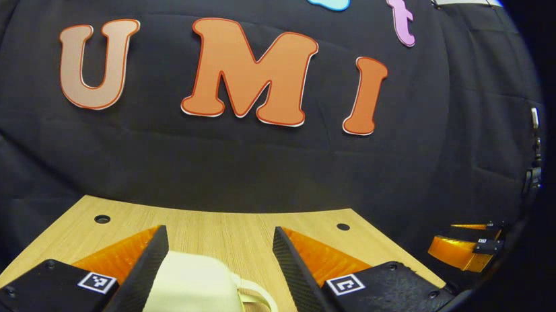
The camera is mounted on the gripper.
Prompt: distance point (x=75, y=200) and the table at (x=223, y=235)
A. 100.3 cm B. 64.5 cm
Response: B.

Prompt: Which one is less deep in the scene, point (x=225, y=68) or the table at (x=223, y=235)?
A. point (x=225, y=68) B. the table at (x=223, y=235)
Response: A.

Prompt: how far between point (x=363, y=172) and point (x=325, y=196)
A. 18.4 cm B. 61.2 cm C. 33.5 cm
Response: A.

